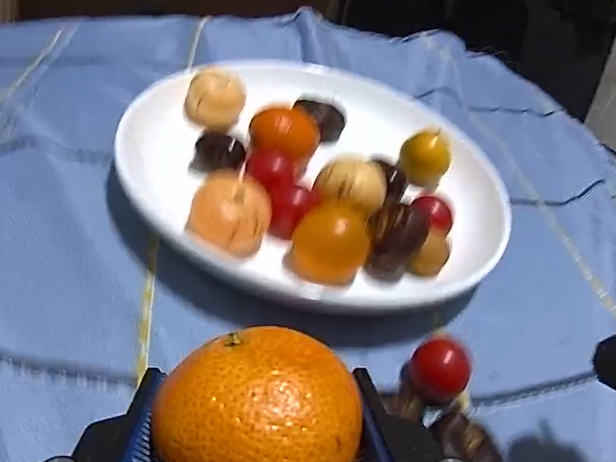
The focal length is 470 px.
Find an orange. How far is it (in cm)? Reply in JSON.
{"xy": [255, 422], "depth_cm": 8.9}
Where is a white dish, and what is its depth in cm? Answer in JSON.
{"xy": [153, 146], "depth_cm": 29.2}
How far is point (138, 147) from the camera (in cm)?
27.7
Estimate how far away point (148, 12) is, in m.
1.082
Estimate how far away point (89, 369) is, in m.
0.198
